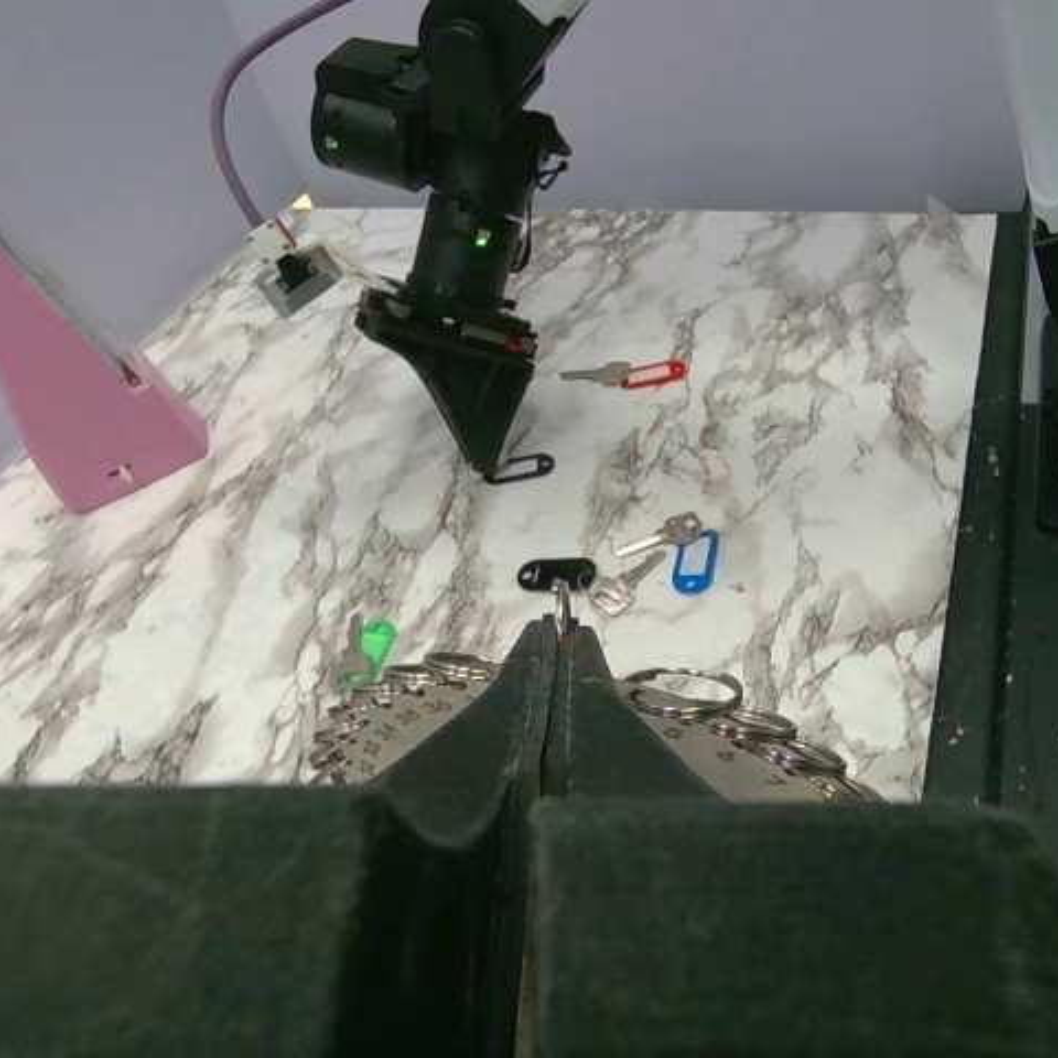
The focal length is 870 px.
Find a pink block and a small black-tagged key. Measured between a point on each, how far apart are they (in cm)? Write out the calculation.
Pink block: pixel (104, 428), depth: about 60.5 cm
Small black-tagged key: pixel (576, 571), depth: about 49.8 cm
Gap across the image: about 35.0 cm
Depth gap = 60.5 - 49.8 = 10.7 cm
Distance = sqrt(gap across the image^2 + depth gap^2) = sqrt(35.0^2 + 10.7^2) = 36.6 cm
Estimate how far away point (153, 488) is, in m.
0.635
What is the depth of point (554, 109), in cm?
79.6
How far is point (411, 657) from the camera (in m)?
0.484
